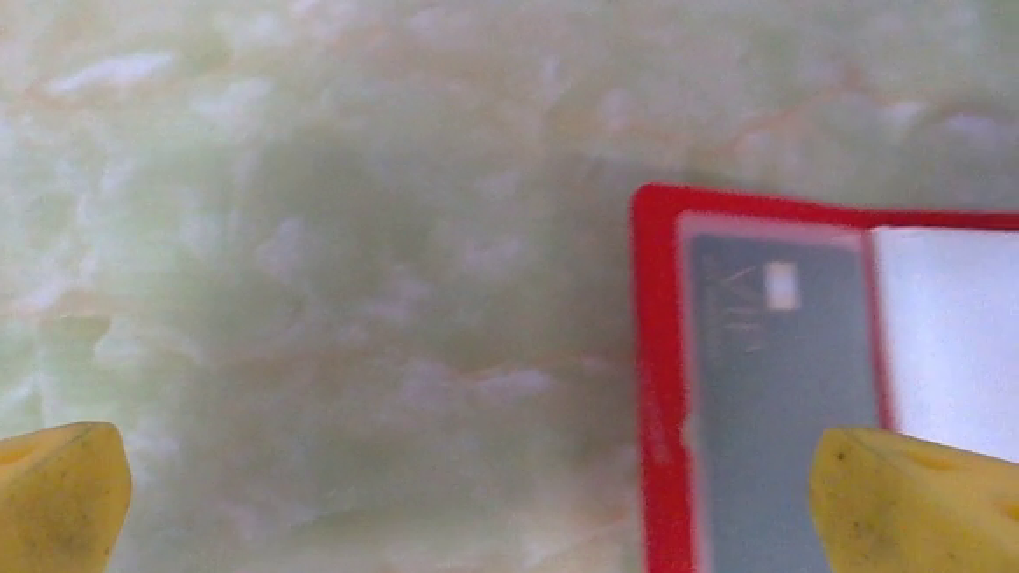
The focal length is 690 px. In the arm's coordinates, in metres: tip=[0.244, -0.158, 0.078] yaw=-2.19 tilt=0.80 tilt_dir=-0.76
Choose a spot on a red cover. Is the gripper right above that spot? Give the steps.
Red cover: at (659, 207)
Where the gripper would land: (427, 410)
Offset right in the picture ≈ 0.051 m
Offset up in the picture ≈ 0.046 m
Picture right, in the arm's axes = (cos(yaw), sin(yaw)) = (cos(-2.19), sin(-2.19)) = (-0.580, -0.814)
Picture up, in the arm's axes = (-sin(yaw), cos(yaw)) = (0.814, -0.580)
Move = offset right × picture right + offset up × picture up = 0.051 × (-0.580, -0.814) + 0.046 × (0.814, -0.580) = (0.008, -0.068) m
Target = tip + move = (0.244, -0.158) + (0.008, -0.068) = (0.252, -0.226) m
Length of the move = √(0.008² + (-0.068)²) = 0.068 m
Lined up (within 0.02 m)? 0.068 ≥ 0.02, so no
